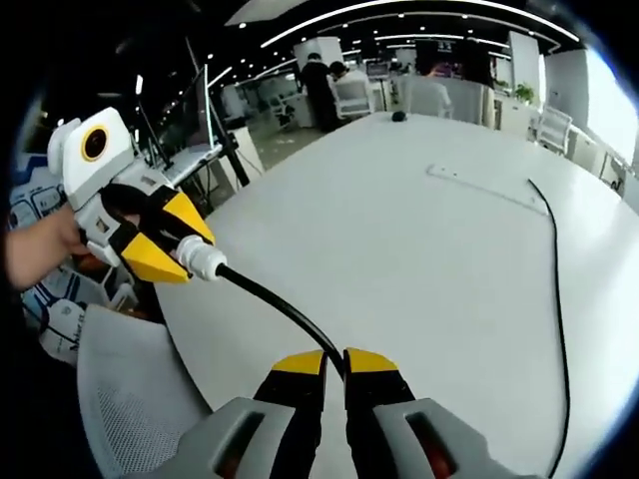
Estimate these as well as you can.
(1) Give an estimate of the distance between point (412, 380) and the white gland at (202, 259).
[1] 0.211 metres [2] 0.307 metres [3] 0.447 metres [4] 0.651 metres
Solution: 1
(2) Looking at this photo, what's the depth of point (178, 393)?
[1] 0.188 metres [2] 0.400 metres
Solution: 1
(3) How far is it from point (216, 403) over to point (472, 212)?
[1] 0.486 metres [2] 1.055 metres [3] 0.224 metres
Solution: 1
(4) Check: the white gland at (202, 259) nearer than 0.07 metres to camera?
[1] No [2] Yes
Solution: 1
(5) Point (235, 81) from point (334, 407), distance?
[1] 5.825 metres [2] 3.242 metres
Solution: 1
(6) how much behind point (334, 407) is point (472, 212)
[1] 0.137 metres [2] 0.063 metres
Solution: 1
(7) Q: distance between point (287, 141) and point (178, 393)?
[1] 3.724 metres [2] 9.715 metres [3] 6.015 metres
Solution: 1
